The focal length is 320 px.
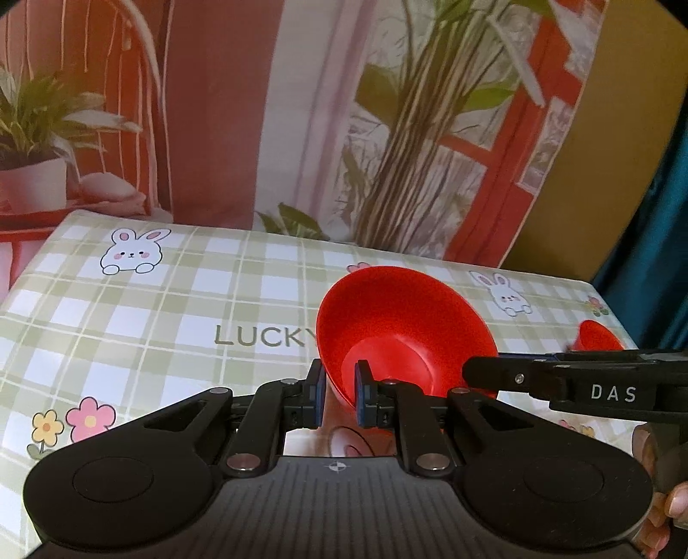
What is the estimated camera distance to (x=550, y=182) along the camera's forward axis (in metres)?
0.385

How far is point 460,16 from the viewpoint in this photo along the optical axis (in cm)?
21.8

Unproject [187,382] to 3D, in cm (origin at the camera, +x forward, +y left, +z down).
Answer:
(19.0, 11.0, 7.2)

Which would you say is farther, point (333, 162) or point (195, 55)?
point (333, 162)

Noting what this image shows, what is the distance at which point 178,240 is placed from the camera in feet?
0.966

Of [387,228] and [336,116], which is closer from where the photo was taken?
[336,116]

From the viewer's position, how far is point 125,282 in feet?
0.769

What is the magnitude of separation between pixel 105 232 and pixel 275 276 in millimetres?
203

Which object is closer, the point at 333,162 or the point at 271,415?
the point at 271,415

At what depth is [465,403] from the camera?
8.1 cm

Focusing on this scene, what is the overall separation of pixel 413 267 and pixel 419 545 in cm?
33.1

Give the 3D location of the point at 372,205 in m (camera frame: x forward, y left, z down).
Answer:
(0.372, -0.029, -0.086)

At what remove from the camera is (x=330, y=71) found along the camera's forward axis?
254mm

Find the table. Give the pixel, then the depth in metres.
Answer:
(128, 301), 0.221 metres

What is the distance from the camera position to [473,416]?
0.073 m

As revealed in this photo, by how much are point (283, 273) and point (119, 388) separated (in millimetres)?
180

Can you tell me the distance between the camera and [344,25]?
0.222 metres

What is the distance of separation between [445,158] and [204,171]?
0.267 metres
